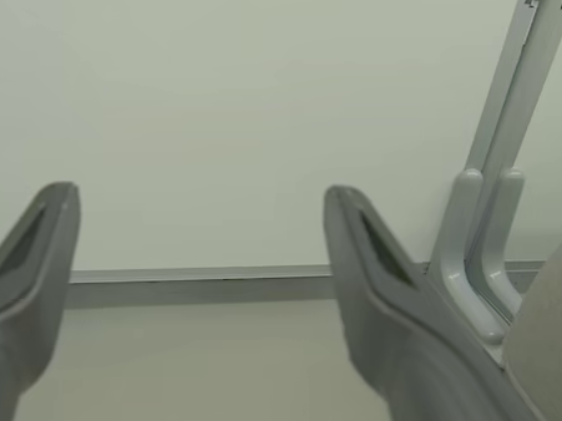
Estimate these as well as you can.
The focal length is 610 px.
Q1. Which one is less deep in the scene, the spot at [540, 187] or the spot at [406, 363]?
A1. spot at [406, 363]

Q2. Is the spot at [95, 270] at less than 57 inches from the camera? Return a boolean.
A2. True

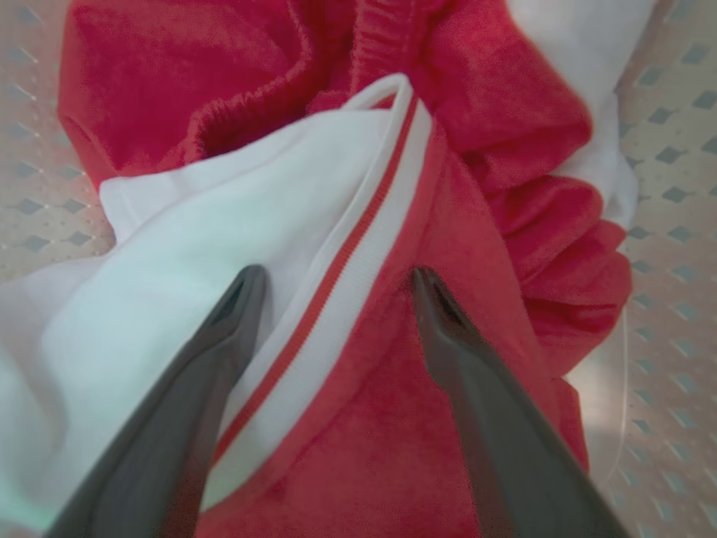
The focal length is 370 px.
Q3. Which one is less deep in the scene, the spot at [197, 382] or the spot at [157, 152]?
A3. spot at [197, 382]

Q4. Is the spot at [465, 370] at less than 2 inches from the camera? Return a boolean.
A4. False

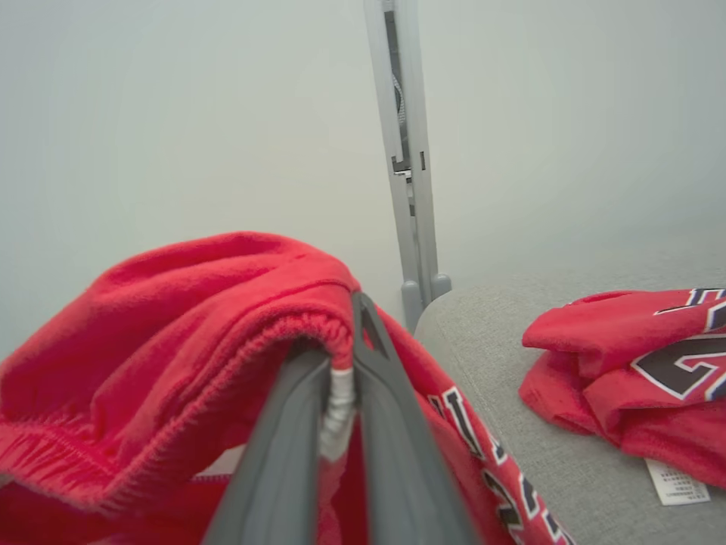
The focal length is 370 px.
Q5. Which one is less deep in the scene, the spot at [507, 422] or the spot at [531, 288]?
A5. spot at [507, 422]

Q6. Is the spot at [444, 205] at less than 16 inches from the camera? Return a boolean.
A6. False

